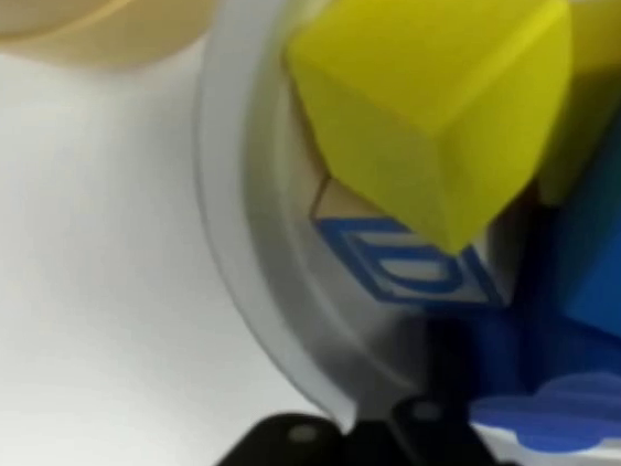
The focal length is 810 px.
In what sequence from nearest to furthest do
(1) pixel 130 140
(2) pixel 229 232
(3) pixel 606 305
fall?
(3) pixel 606 305, (2) pixel 229 232, (1) pixel 130 140

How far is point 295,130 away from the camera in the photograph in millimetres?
141

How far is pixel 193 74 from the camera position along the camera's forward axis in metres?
0.206

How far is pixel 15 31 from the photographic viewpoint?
0.157 meters

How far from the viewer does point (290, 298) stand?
149 millimetres

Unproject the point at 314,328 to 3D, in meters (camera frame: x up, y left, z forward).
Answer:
(-0.018, -0.001, 0.151)

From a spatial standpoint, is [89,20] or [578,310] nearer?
[578,310]

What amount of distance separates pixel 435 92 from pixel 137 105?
0.363 ft

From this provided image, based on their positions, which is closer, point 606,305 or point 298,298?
point 606,305

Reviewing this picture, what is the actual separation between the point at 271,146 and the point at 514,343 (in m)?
0.054

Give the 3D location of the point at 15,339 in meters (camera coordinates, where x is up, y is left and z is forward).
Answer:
(-0.028, 0.076, 0.223)

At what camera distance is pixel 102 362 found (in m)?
0.220

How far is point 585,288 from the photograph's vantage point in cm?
12.3

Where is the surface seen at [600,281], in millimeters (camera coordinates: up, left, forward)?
(-7, -45, 121)

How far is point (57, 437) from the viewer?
0.736ft

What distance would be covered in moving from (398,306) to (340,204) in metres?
0.023

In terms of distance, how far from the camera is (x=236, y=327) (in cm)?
21.3

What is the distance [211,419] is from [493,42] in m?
0.136

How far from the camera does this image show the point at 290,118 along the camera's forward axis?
0.140m

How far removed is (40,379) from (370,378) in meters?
0.107

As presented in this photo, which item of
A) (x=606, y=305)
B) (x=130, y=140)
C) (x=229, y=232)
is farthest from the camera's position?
(x=130, y=140)

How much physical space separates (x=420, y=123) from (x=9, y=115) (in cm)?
13.4
